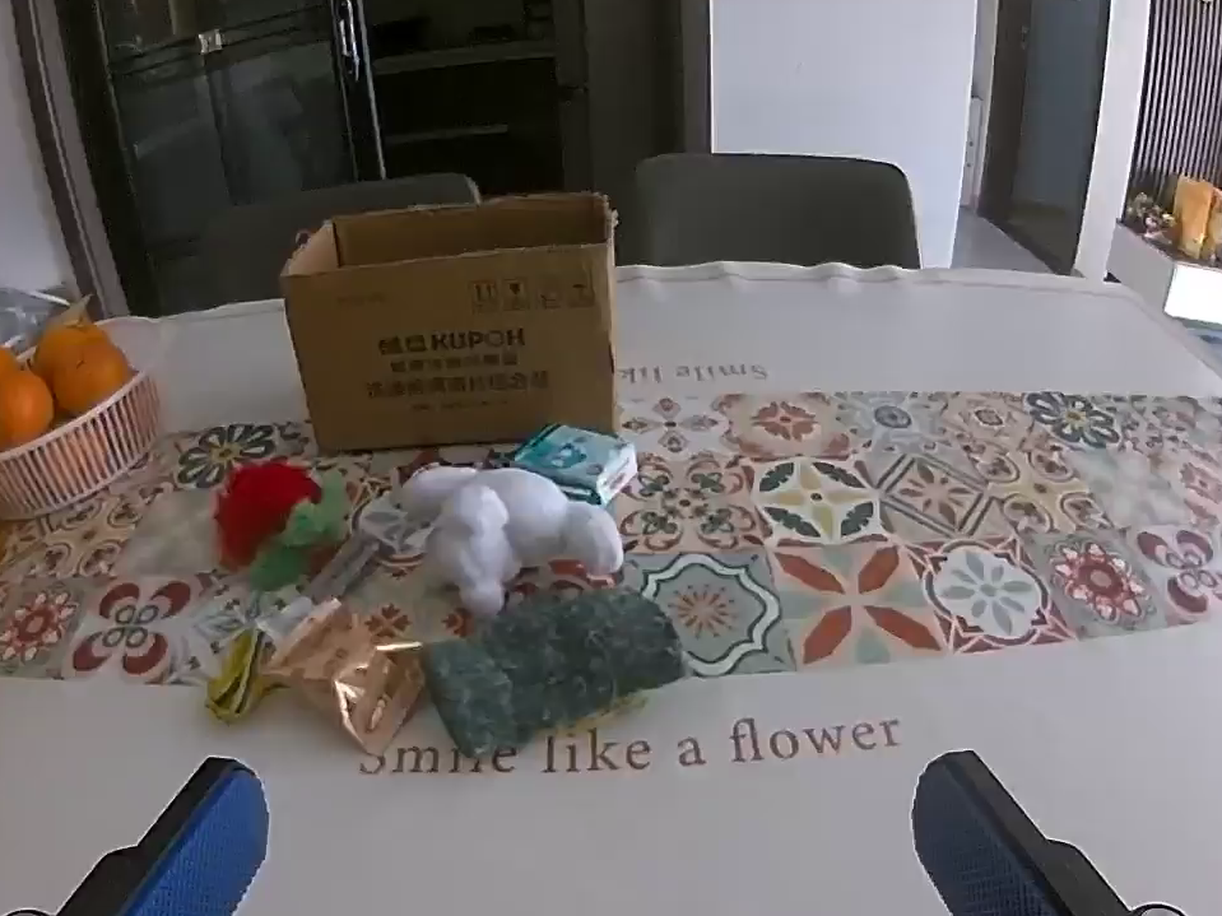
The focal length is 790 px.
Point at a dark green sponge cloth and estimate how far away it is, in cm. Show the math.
Position in the image: (551, 660)
Edges: (439, 709), (662, 613)
Size in the image = √((662 − 439)² + (709 − 613)²) = 243 px
Actual size ≈ 12.4 cm
Depth = focal length × actual size ÷ size in the image = 790 × 12.4 ÷ 243 = 40.3 cm
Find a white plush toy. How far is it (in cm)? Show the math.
Position in the image: (495, 522)
Edges: (425, 554), (573, 502)
Size in the image = √((573 − 425)² + (554 − 502)²) = 157 px
Actual size ≈ 9.1 cm
Depth = focal length × actual size ÷ size in the image = 790 × 9.1 ÷ 157 = 45.8 cm
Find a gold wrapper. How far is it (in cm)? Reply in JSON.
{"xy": [331, 660], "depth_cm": 38.7}
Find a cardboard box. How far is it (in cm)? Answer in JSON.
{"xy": [437, 326], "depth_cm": 52.5}
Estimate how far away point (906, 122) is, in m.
1.459
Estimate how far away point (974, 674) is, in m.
0.398
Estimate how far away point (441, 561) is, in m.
0.438
